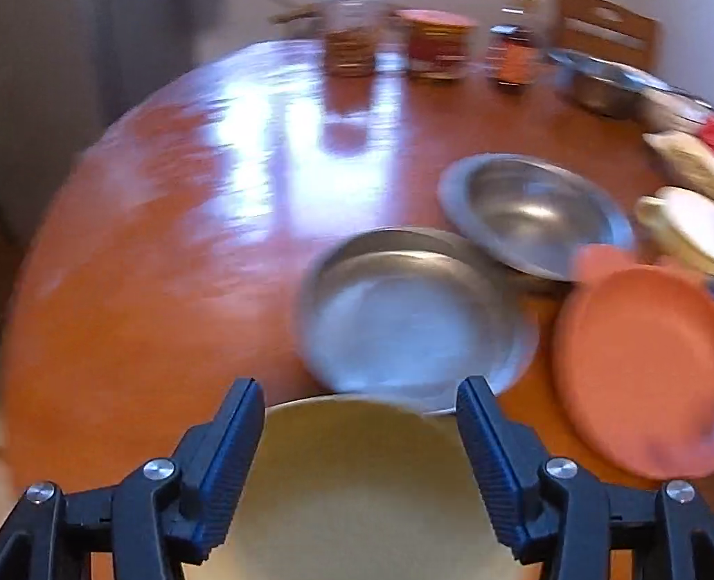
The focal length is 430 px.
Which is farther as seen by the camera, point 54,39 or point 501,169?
point 54,39

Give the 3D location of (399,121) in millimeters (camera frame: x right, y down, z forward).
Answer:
(48, -192, 455)

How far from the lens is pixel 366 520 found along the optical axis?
0.178 m

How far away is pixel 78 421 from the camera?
0.202m

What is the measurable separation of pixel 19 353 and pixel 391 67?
1.957ft

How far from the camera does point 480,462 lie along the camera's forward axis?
0.303 ft

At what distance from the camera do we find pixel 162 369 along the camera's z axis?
9.18 inches

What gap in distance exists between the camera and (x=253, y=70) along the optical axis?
554 mm

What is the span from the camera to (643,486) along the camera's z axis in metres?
0.189

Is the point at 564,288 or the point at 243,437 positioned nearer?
the point at 243,437

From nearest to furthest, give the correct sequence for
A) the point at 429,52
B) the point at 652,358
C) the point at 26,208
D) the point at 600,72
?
1. the point at 652,358
2. the point at 429,52
3. the point at 600,72
4. the point at 26,208

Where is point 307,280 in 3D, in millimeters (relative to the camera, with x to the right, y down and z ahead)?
(-30, -5, 254)

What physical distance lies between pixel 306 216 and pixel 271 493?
215 millimetres

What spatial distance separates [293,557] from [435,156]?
1.211 feet

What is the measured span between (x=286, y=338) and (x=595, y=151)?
44.8cm

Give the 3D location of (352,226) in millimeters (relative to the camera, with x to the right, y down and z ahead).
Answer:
(-4, -49, 325)

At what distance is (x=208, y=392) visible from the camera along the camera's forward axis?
0.227 meters

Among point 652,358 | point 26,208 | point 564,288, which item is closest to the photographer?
point 652,358

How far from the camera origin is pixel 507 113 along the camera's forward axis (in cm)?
50.0

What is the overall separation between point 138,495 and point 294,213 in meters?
0.285

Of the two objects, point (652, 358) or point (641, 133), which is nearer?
point (652, 358)

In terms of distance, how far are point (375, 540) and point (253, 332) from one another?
0.142 meters

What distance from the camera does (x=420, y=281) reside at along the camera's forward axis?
0.288 metres
